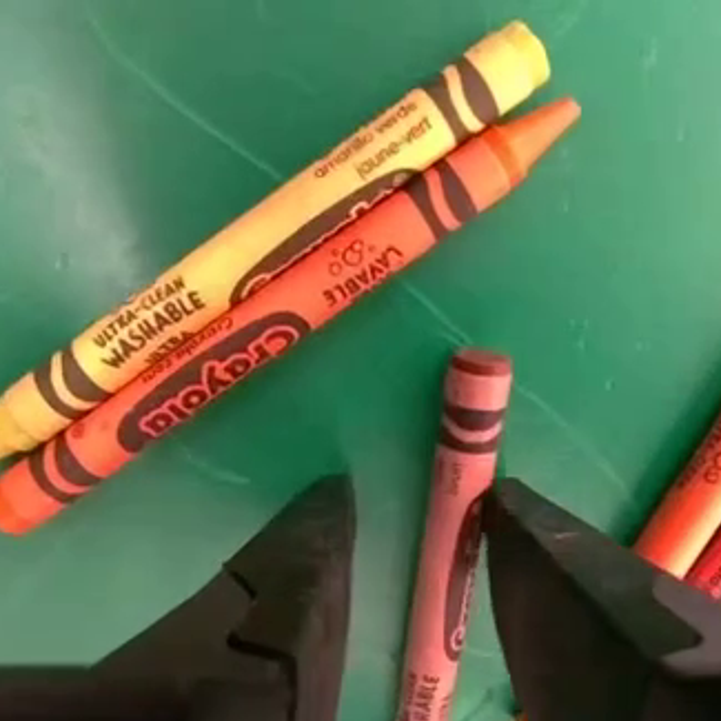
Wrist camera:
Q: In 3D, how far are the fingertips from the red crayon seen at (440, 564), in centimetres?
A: 0.7 cm.
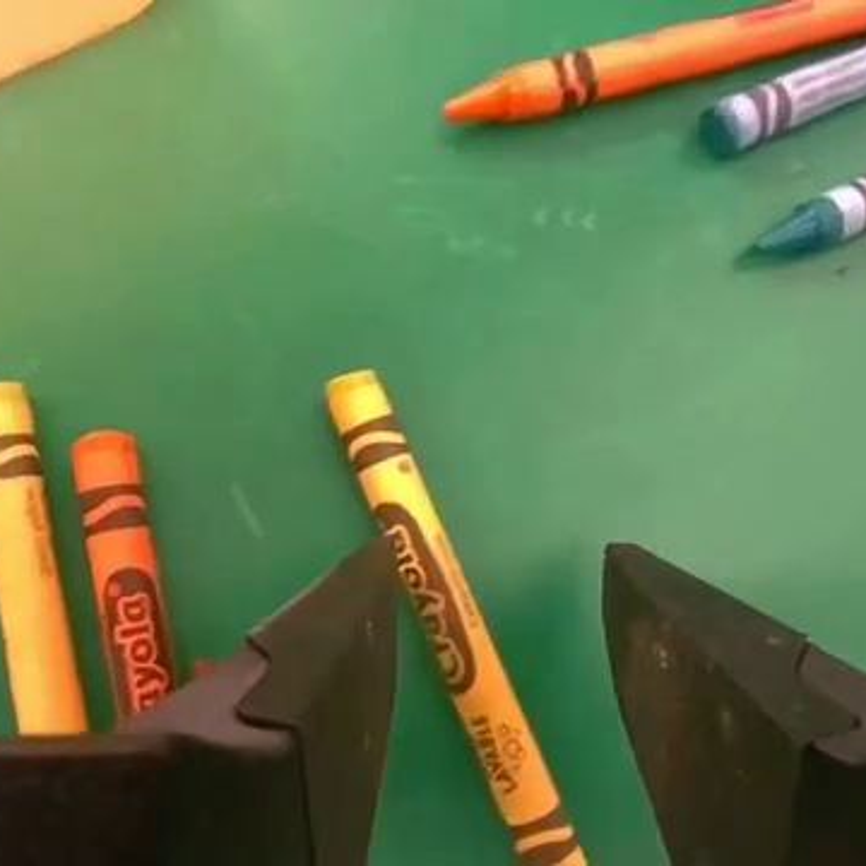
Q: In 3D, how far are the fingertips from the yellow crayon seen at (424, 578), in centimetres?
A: 1.1 cm.
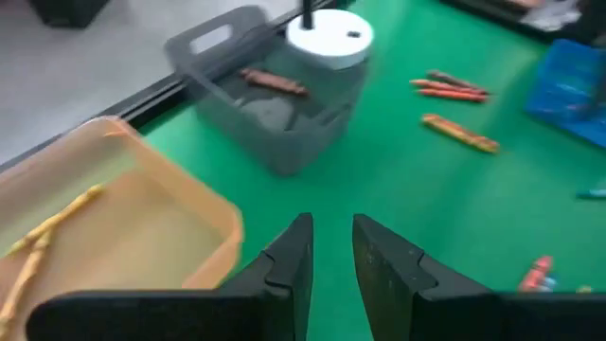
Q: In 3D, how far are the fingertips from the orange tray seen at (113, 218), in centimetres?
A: 27.6 cm.
